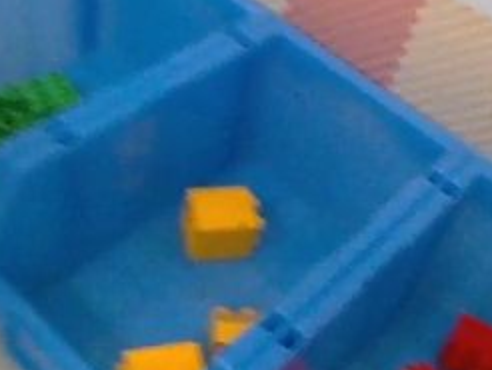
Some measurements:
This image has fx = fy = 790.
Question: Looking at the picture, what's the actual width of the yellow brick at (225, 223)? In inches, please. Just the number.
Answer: 2.0

